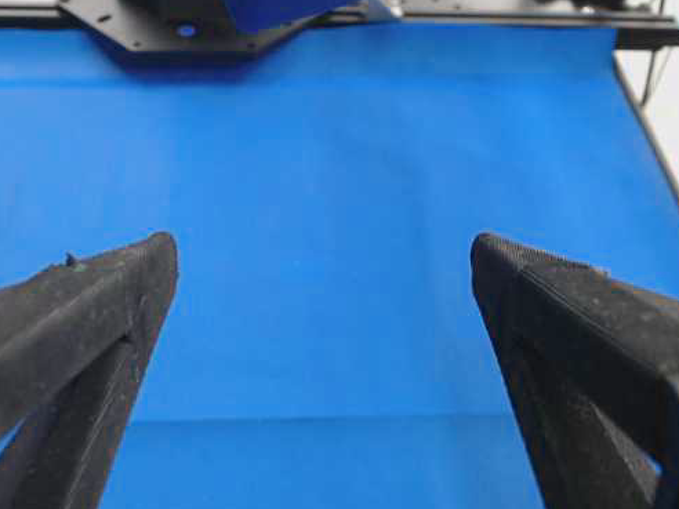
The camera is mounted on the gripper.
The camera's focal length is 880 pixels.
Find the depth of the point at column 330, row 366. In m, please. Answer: About 0.47 m
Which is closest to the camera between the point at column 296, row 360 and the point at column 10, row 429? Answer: The point at column 10, row 429
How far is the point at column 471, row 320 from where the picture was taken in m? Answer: About 0.49 m
